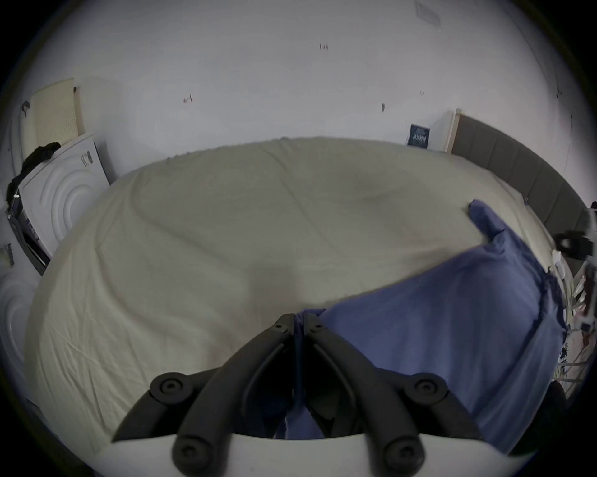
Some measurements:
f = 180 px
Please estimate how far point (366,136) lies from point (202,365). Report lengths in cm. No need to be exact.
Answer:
That's roughly 108 cm.
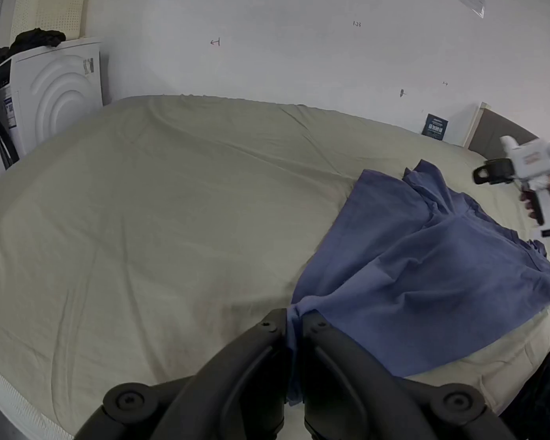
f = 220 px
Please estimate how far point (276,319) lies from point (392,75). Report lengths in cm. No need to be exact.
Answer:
That's roughly 128 cm.
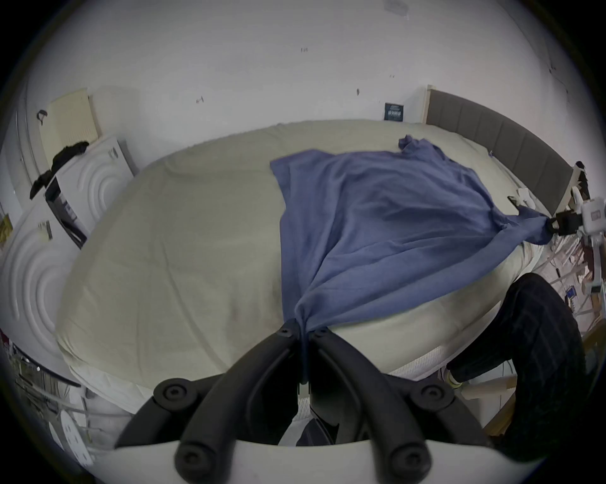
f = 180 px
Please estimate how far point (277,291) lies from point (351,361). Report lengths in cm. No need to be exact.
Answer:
That's roughly 18 cm.
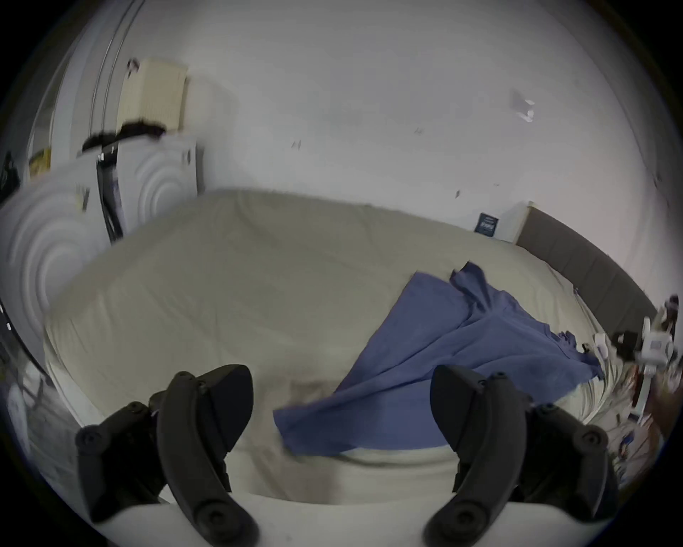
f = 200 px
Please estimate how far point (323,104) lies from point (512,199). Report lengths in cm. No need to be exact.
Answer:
That's roughly 135 cm.
